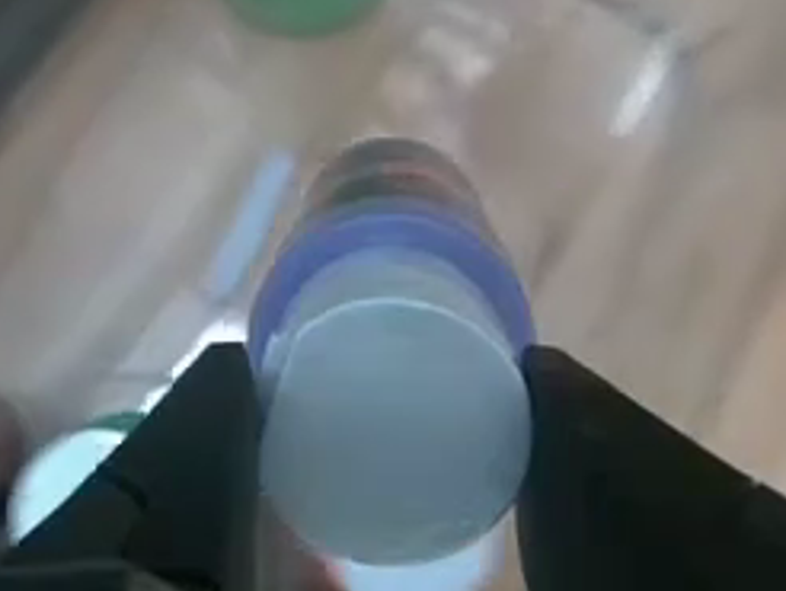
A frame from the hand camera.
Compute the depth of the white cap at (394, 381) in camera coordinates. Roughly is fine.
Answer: 9cm
